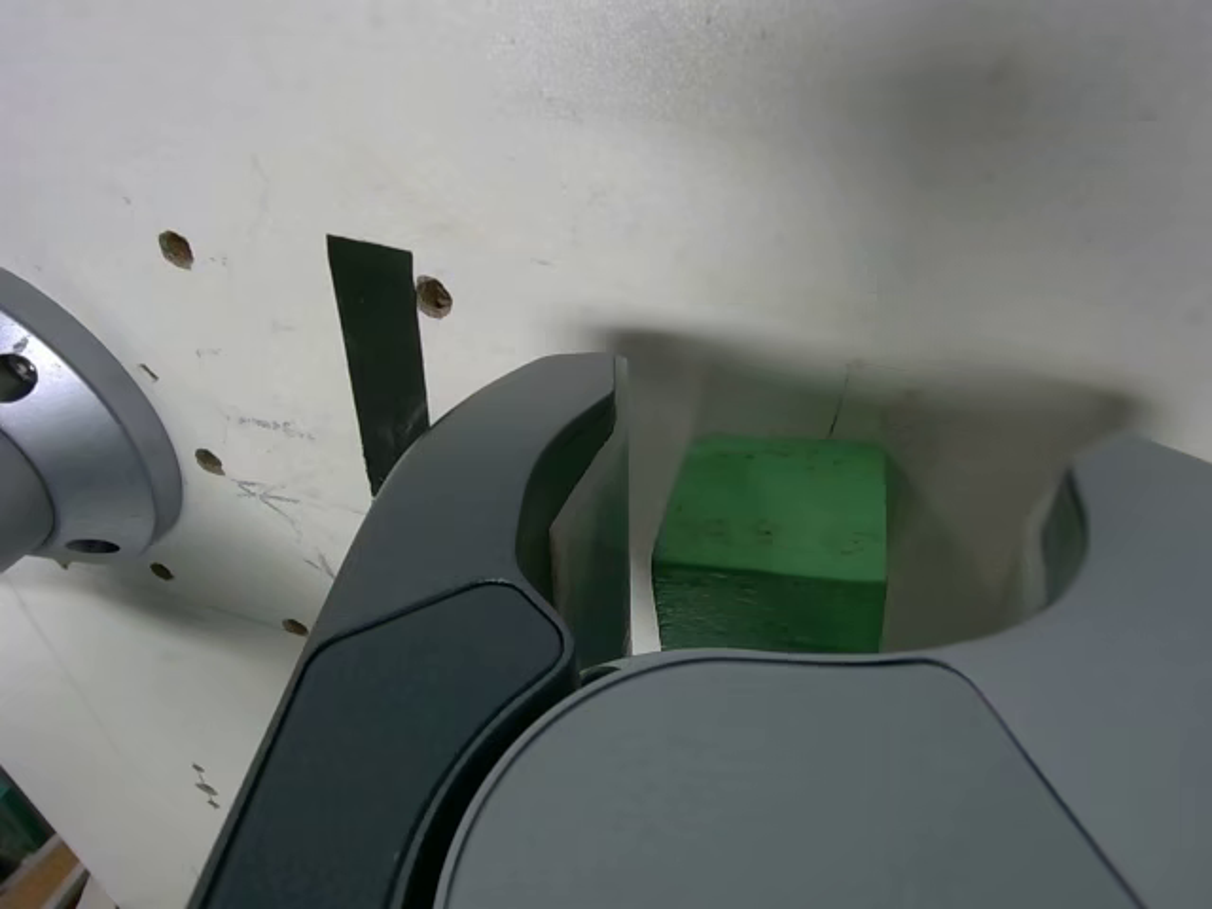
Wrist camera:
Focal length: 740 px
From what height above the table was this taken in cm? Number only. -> 12.9
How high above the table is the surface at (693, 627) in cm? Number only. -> 4.3
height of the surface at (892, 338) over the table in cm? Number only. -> 0.0
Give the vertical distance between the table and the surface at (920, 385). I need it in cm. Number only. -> 0.0
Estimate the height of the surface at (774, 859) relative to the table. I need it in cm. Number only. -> 10.4
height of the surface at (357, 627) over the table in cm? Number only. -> 9.0
